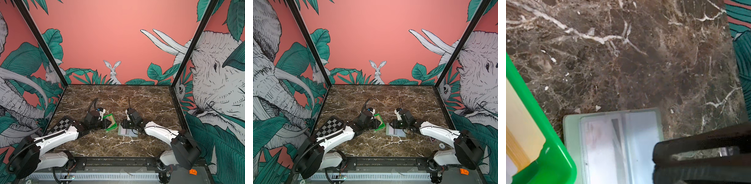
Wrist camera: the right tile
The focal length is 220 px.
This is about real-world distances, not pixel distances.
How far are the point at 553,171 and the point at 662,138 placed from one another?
0.182 m

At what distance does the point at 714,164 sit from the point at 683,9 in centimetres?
35.4

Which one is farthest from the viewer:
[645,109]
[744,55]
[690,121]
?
[744,55]

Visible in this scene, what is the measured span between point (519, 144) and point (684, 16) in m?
0.383

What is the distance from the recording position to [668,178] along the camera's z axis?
0.154 meters

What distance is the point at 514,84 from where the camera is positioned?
14.2cm

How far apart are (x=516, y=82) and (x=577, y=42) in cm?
10.9

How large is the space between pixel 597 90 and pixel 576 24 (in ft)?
0.236

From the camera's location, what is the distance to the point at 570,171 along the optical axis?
0.162m

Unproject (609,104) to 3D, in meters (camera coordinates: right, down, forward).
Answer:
(-0.025, 0.013, 0.260)

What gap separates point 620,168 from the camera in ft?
0.800

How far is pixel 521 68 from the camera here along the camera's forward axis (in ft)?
0.607

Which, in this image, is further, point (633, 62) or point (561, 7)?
point (633, 62)

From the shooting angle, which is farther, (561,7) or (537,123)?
(561,7)

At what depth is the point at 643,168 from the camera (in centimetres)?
27.4

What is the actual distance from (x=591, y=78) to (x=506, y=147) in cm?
13.0

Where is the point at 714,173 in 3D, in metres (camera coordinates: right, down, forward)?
(0.049, 0.046, 0.144)

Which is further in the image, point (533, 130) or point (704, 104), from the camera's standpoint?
point (704, 104)

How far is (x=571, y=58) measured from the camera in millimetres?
229

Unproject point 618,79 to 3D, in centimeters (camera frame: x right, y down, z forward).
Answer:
(-1.5, -1.5, 28.1)

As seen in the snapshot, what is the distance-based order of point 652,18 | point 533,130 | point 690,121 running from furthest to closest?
point 690,121
point 652,18
point 533,130

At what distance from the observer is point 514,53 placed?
18.1 cm

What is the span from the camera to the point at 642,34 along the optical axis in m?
0.334
